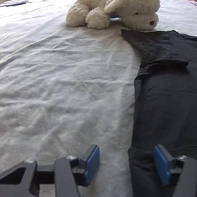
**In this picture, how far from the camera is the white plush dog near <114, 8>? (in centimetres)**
~46.6 centimetres

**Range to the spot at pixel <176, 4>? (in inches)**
~38.4 inches

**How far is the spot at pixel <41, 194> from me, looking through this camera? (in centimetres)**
~13.6 centimetres

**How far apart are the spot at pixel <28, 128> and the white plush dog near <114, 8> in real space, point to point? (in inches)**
~15.5 inches

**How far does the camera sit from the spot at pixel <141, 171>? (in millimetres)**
~150 millimetres

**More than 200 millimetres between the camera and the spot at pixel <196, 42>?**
yes

